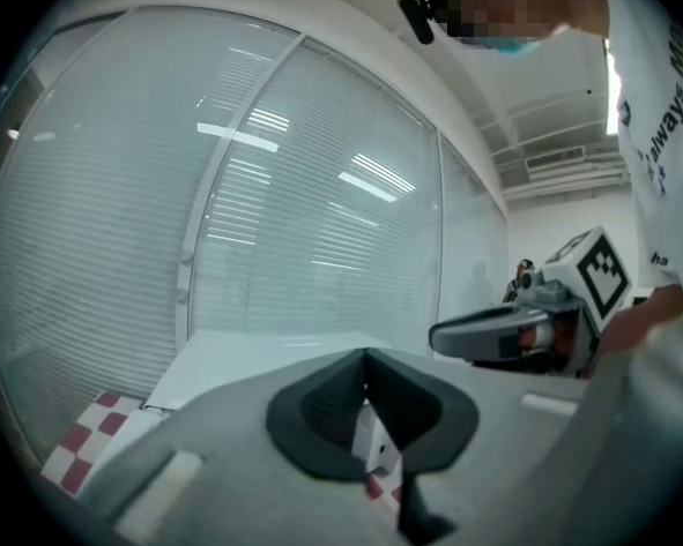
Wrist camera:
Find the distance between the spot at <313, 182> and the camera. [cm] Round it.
54
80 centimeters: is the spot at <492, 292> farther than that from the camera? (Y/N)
Y
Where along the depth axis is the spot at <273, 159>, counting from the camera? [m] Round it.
0.46
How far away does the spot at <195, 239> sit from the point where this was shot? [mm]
357
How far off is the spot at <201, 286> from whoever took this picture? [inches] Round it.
15
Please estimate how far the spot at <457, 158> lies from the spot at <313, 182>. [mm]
1532
